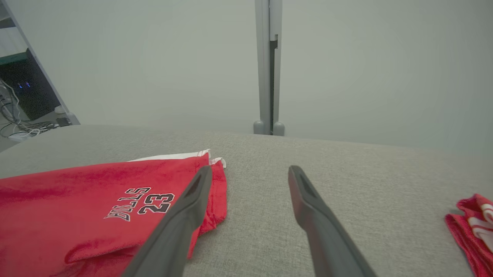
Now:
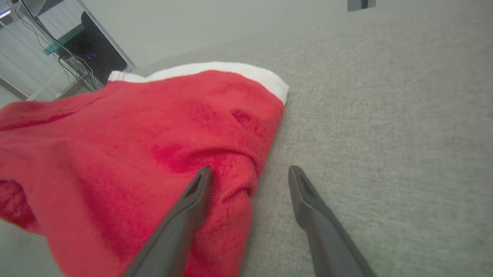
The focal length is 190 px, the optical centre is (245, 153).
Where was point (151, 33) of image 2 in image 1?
[93, 88]
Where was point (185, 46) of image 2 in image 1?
[125, 106]
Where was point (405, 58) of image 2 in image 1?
[244, 182]
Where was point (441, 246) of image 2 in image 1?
out of view
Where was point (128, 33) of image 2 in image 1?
[69, 82]
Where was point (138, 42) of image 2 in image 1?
[77, 91]
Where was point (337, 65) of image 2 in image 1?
hidden
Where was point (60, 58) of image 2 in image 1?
out of view
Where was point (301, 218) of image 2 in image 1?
on the gripper
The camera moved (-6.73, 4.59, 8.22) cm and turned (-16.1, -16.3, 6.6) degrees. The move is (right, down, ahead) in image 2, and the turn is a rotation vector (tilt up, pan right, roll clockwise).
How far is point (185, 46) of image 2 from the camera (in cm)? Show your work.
Match in image 1: (125, 106)
Lens distortion: small
With the camera's turn undone = (125, 106) rotated by (16.1, 16.3, -6.6) degrees = (176, 66)
Disparity in y = 66 - 46 = 20 px
Pixels from centre = 66 - 153 = -87 px
Depth = (focal length * move down - pixels from centre * move ahead) / disparity = (190 * 4.59 - (-87) * 8.22) / 20 = (872.1 - (-715.14)) / 20 = 1587.24 / 20 = 79.4 cm
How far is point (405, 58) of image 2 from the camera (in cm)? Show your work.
Match in image 1: (244, 182)
Lens distortion: too large to triangulate
Depth: about 15.5 cm
